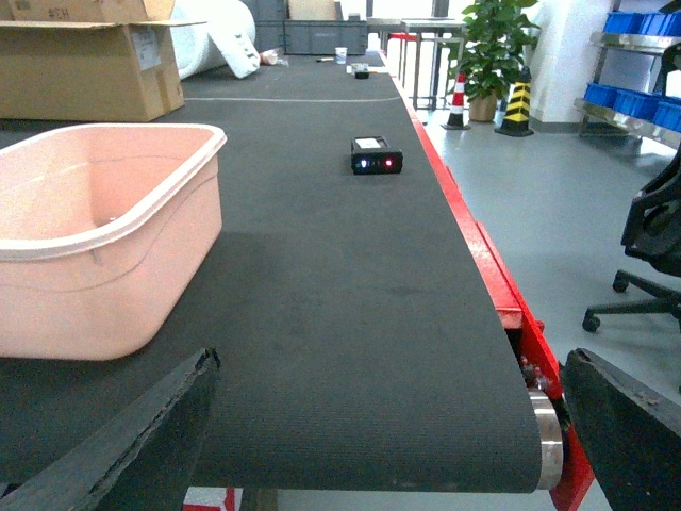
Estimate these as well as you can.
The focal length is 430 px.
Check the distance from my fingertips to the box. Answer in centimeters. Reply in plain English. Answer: I estimate 30.3 centimetres.
